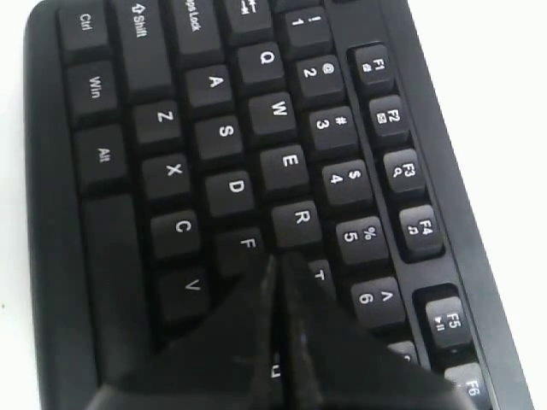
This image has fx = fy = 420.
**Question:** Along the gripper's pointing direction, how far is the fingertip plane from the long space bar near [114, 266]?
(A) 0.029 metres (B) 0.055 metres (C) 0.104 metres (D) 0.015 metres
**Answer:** D

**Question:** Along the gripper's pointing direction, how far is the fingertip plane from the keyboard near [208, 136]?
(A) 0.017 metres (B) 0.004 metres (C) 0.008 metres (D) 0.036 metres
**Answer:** D

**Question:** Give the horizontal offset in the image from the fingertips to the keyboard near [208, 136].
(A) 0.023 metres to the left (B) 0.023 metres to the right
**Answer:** A

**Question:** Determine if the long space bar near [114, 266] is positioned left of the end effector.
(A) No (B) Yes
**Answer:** B

